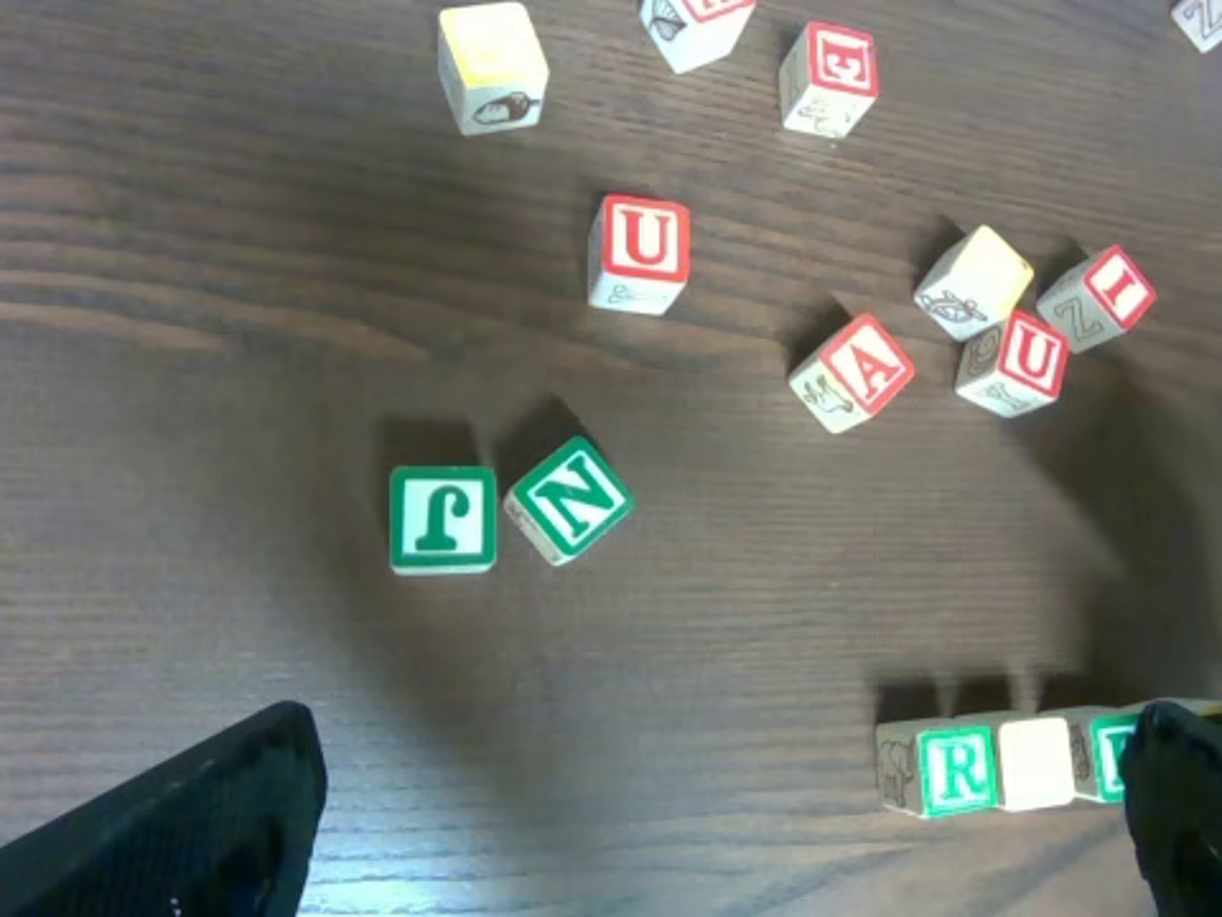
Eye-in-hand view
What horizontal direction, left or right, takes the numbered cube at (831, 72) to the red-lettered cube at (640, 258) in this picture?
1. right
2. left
2.
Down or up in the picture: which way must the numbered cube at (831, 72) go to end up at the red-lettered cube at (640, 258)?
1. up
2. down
2.
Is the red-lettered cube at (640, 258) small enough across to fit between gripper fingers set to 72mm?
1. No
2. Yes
2.
